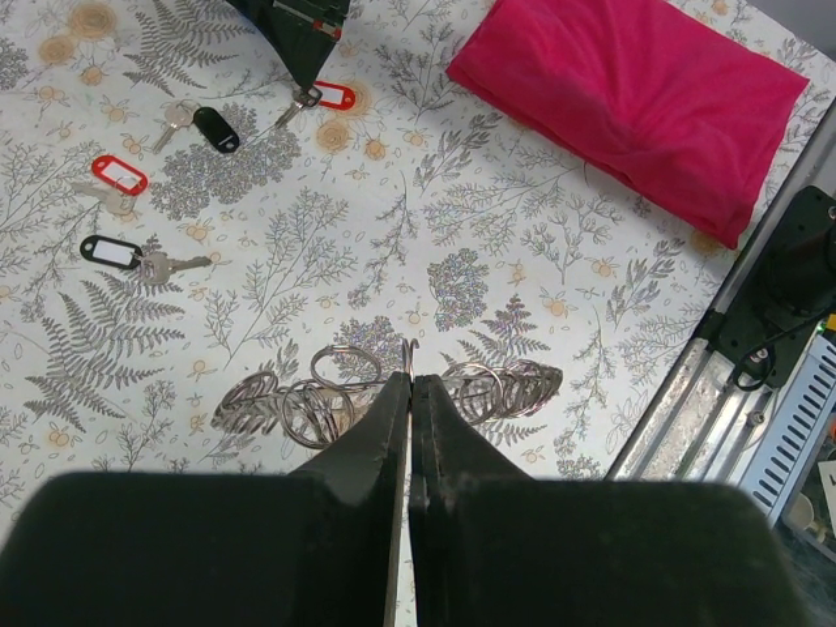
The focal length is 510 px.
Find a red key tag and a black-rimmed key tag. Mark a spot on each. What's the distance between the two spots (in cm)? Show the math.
Red key tag: pixel (120, 175), depth ≈ 41.3 cm
Black-rimmed key tag: pixel (210, 123), depth ≈ 43.2 cm
Gap across the image ≈ 8.3 cm
Depth gap = 43.2 − 41.3 = 1.9 cm
Distance = √(gap across the image² + depth gap²) = √(8.3² + 1.9²) = 8.5 cm
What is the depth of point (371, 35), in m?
0.475
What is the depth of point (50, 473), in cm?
35.8
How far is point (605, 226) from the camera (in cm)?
45.5
